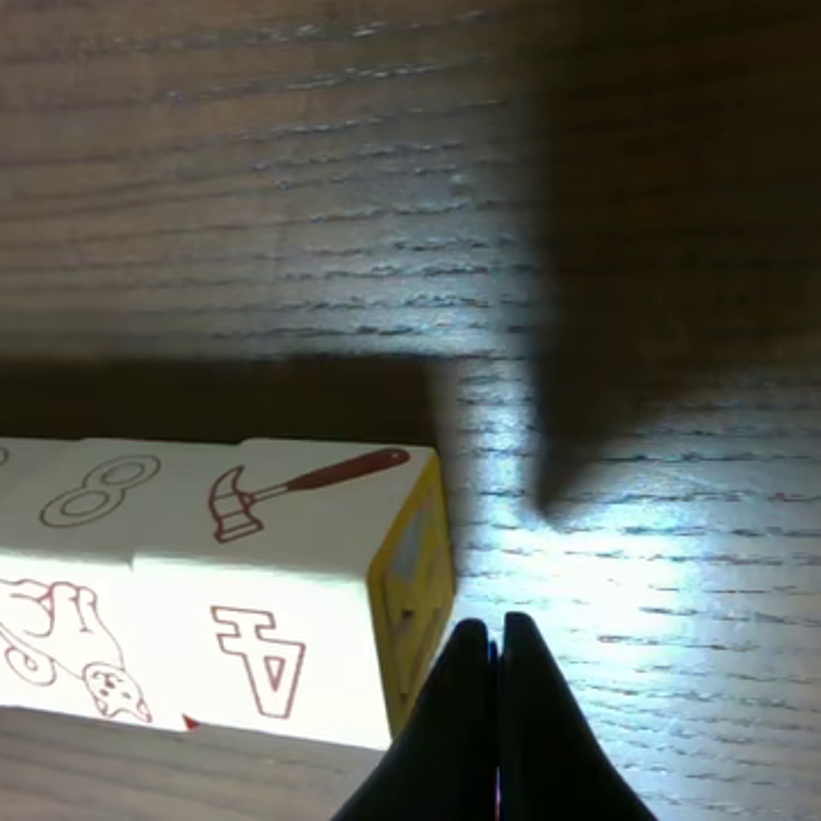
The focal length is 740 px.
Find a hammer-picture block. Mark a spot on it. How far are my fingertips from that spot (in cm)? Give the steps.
Where the fingertips would meet: pixel (479, 679), depth ≈ 9.5 cm
Hammer-picture block: pixel (160, 584), depth ≈ 8.6 cm
Ahead = object depth - fingertip depth = 8.6 - 9.5 = -0.9 cm
Right of the fingertips ≈ -3.7 cm
Down from the fingertips ≈ -1.4 cm
Total distance = √(ahead² + right² + down²) = √((-0.9)² + (-3.7)² + (-1.4)²) = 4.1 cm
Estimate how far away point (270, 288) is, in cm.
10.1
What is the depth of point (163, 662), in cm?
9.2
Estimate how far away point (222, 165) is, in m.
0.095
